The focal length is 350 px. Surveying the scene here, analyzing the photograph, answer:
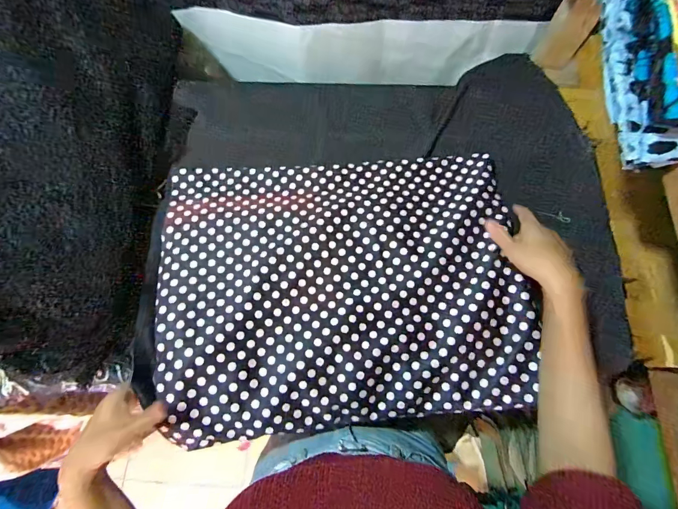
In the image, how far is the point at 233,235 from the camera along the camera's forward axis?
1.657 feet

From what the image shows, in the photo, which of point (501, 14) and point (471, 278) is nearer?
point (471, 278)

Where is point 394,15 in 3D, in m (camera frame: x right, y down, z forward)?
(0.104, -0.447, 0.655)

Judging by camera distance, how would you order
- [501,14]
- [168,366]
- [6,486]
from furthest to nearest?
[6,486], [501,14], [168,366]

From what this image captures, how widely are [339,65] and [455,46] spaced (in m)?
0.242

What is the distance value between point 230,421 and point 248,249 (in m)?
0.220

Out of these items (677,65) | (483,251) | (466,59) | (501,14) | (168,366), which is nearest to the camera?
(677,65)

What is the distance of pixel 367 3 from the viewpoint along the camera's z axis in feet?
2.080

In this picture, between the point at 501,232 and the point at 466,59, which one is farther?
the point at 466,59

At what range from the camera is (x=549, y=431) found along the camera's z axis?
1.235 feet

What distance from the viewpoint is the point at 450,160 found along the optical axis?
0.549m

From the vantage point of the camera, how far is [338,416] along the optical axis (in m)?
0.444

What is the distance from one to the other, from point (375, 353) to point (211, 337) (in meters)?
0.207

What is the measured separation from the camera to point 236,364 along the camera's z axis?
0.436 metres

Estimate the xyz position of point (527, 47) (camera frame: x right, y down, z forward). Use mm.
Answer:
(380, -417, 699)

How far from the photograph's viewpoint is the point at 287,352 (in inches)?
17.56

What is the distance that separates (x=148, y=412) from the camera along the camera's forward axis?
0.405 m

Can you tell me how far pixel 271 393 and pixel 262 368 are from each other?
1.27 inches

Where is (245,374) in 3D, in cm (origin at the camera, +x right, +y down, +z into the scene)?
(-11.5, 14.7, 43.4)

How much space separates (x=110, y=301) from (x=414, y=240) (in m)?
0.419

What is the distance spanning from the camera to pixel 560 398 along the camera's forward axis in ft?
1.228

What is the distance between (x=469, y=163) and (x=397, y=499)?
453mm
